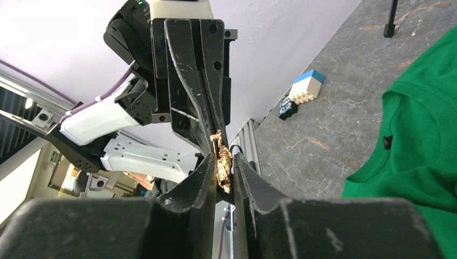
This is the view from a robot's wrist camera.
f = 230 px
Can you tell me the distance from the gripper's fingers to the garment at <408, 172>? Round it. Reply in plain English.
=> Straight-line range from the fingertips to the garment at <408, 172>: 16 centimeters.
